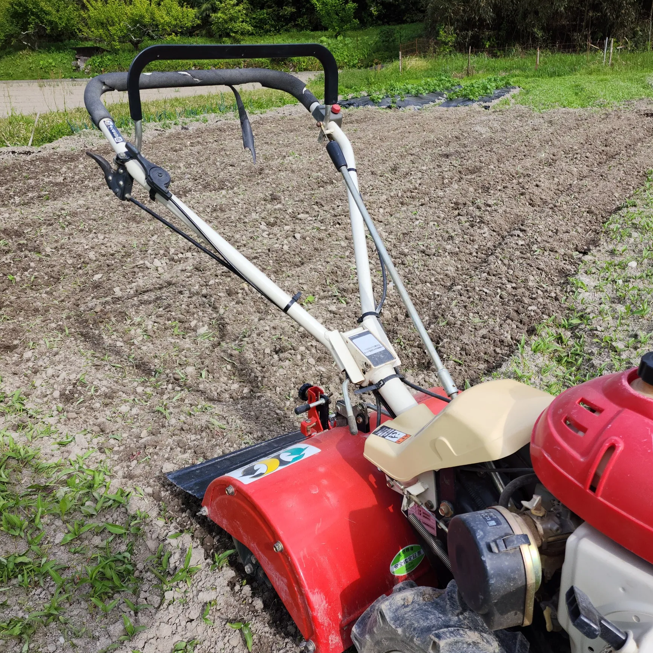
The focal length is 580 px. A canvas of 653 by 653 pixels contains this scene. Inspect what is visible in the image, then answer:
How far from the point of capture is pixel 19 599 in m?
1.99

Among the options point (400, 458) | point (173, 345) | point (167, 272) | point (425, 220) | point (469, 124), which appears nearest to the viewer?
point (400, 458)

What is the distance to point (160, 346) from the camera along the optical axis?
3523mm

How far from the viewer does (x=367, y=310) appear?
2.09 meters

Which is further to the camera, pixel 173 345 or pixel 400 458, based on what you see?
pixel 173 345

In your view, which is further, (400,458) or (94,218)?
(94,218)

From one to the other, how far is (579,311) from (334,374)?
63.9 inches

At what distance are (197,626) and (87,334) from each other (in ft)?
7.36

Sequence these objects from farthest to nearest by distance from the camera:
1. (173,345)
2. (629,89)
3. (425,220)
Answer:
1. (629,89)
2. (425,220)
3. (173,345)

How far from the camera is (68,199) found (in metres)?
6.06

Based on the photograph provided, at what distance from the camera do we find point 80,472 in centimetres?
251

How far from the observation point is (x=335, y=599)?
1452 mm

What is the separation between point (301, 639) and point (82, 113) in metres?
11.5

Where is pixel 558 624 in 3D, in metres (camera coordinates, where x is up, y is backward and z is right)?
(-0.61, -1.19, 0.48)

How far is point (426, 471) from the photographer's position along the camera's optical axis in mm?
1383

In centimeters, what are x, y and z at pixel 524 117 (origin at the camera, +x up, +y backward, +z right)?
(341, -964, 325)

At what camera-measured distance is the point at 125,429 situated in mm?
2805

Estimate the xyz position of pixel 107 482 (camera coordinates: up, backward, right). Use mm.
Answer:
(-662, -2470, -929)

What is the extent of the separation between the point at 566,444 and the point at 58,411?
8.46ft

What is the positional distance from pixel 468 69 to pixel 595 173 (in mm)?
12877

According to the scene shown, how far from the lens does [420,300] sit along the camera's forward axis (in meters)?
3.99

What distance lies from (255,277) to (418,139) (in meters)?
7.10
